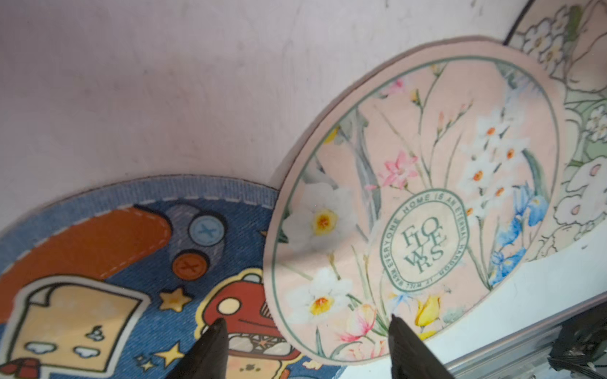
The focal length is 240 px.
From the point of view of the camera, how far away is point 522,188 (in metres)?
0.14

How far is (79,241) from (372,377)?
0.19m

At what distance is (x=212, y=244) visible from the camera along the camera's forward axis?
9.8 cm

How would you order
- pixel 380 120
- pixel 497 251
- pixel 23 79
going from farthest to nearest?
pixel 497 251, pixel 380 120, pixel 23 79

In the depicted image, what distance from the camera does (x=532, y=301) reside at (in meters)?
0.20

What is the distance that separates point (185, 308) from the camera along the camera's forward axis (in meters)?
0.11

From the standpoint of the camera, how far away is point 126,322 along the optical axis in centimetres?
10.0

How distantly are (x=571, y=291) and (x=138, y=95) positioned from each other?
34.0cm

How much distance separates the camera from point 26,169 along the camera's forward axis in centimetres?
7.4

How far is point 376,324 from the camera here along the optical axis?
0.15m

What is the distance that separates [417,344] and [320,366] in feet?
0.32

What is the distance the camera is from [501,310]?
190 mm

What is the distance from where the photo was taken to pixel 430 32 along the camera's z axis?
0.306 ft

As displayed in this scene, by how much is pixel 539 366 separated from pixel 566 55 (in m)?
0.30

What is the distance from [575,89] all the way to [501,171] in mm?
51

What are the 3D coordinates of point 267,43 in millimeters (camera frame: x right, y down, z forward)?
(-12, -44, 80)

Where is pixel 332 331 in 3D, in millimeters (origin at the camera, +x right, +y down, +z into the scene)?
(17, 79, 141)

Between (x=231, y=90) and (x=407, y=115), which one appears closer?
(x=231, y=90)

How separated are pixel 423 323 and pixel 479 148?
4.52 inches

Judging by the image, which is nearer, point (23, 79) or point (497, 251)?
point (23, 79)

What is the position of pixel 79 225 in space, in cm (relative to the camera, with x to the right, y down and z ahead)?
(-7.6, 1.1, 8.3)

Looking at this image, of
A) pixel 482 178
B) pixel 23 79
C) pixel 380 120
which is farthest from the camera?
pixel 482 178
